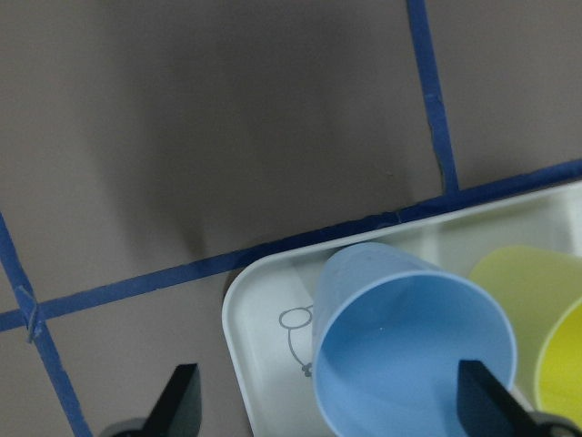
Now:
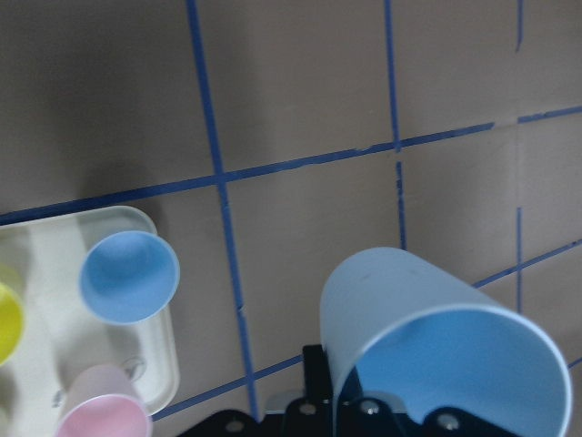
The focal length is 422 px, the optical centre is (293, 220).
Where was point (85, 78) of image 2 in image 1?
out of view
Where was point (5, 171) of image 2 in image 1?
[540, 100]
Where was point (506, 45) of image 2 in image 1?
out of view
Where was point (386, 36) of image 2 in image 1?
out of view
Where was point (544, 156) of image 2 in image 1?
out of view
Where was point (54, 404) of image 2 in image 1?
out of view
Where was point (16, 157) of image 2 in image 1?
[557, 75]
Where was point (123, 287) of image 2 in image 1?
out of view
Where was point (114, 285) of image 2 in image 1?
out of view
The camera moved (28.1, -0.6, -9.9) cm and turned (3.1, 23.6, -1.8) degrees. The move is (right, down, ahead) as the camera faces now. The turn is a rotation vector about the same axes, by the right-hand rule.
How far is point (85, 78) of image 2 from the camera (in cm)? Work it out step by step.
Same point in image 1: out of view, so can't triangulate
Estimated depth ≈ 38.0 cm
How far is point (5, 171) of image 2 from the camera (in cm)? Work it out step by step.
Same point in image 1: (540, 100)
Lens distortion: small
Corrected for the turn = (540, 100) rotated by (-3.1, -23.6, 1.8) degrees = (344, 143)
Parallax in x = 344 − 5 = 339 px
Pixels from centre = 344 − 293 = 51 px
Depth = (focal length × move right − pixels from centre × move ahead) ÷ parallax = (422 × 28.1 − 51 × (-9.9)) ÷ 339 = (11858.2 − (-504.9)) ÷ 339 = 12363.1 ÷ 339 = 36.5 cm
